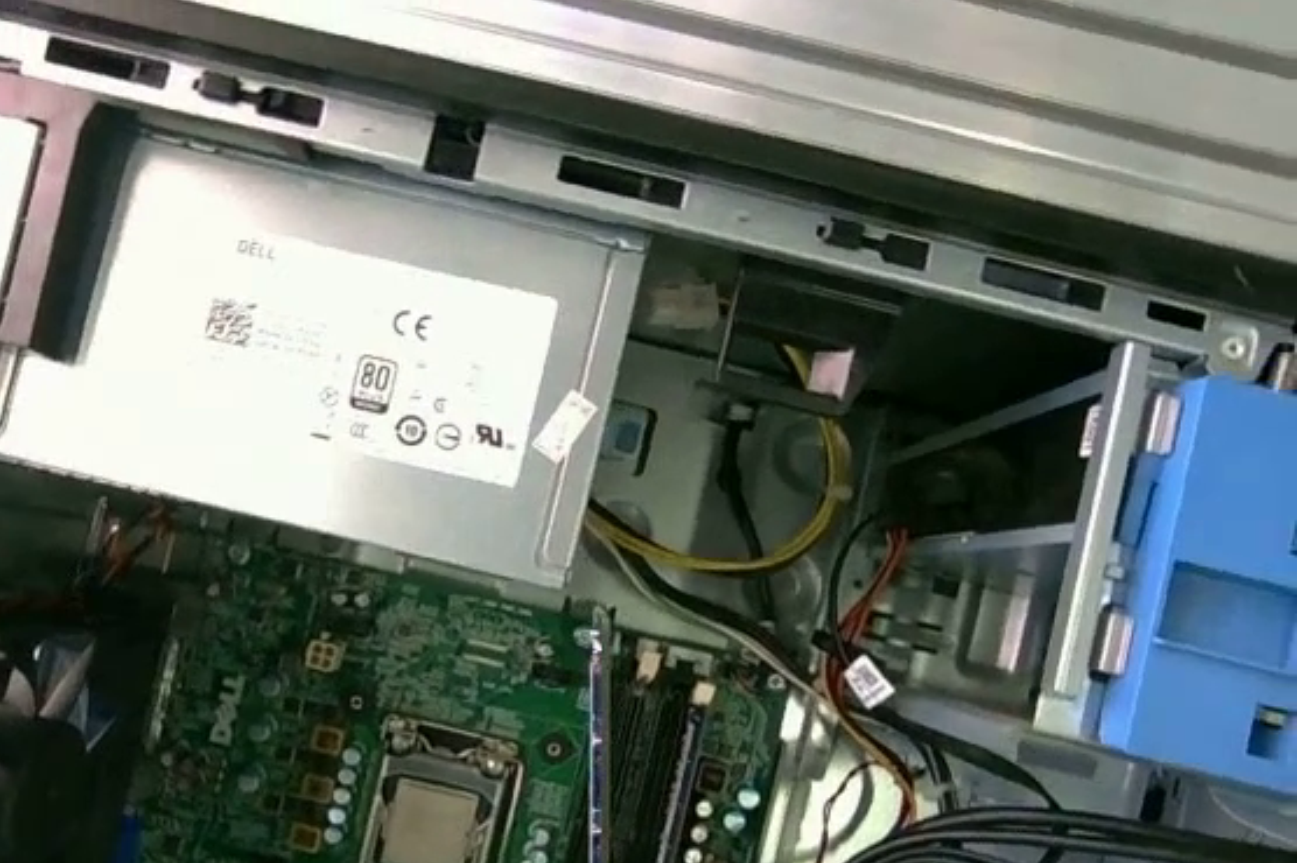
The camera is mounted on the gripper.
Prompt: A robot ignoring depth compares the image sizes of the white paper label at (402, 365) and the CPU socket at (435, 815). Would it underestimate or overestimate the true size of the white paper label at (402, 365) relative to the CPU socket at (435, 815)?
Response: Overestimate

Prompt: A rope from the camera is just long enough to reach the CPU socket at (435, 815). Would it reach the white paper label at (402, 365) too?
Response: Yes

